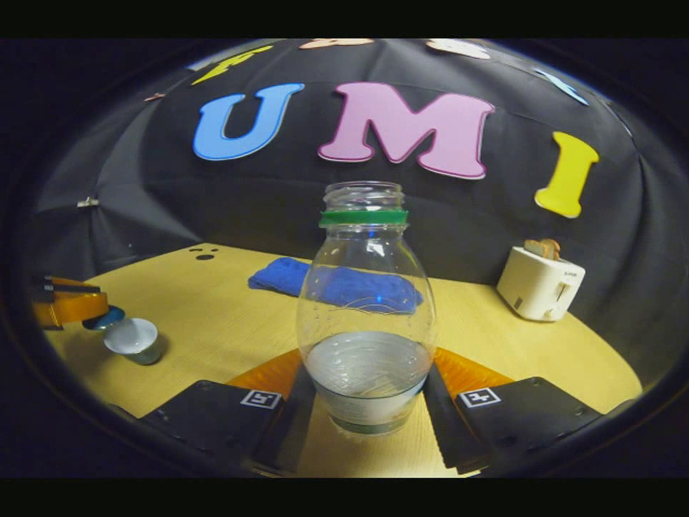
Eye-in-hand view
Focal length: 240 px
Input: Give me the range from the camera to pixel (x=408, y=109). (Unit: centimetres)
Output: Roughly 45.5 cm.
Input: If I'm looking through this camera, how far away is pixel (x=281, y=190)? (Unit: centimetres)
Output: Somewhere near 61.5 cm.
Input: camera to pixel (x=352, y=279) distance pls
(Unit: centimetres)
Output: I'd estimate 8.6 cm.
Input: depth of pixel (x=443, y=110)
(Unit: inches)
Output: Depth: 17.1 in.
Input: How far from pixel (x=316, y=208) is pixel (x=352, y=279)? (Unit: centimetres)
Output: The distance is about 56.1 cm.
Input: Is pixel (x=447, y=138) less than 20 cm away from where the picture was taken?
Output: nope
